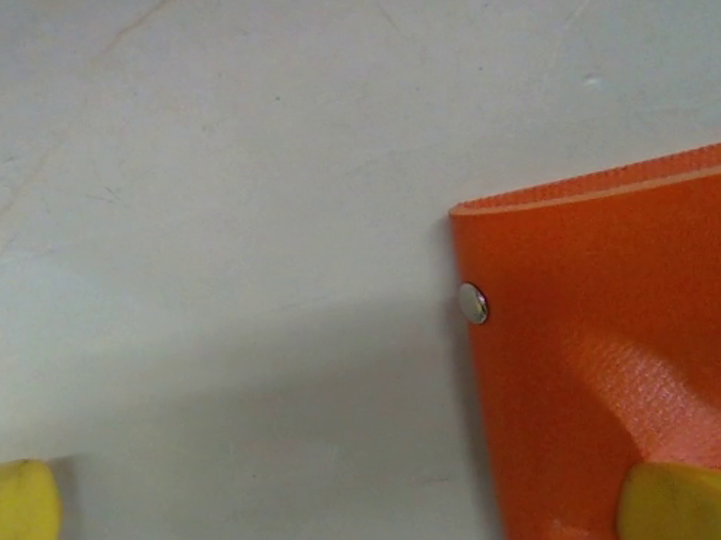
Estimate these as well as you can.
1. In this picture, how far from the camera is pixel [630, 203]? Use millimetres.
Close to 81 millimeters.
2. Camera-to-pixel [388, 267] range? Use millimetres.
Around 91 millimeters.
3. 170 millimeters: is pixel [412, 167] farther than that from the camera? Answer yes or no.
no
